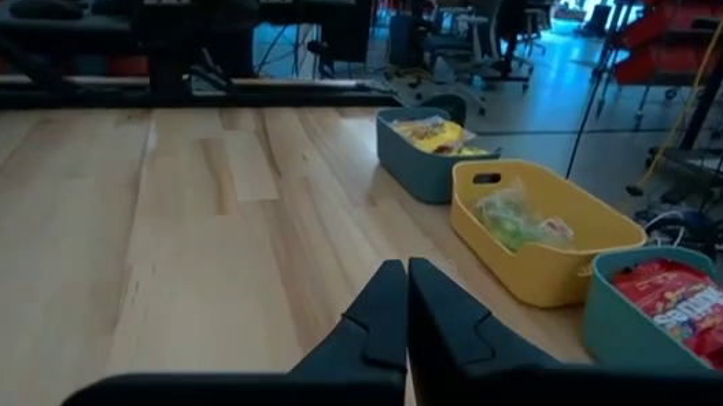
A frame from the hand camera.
<question>Find the depth of pixel (41, 231).</question>
<answer>359 mm.</answer>
<question>Find the depth of the yellow-orange bin located at (553, 281).</question>
<answer>318 mm.</answer>
<question>Find the depth of pixel (722, 106).</question>
<answer>3559 mm.</answer>
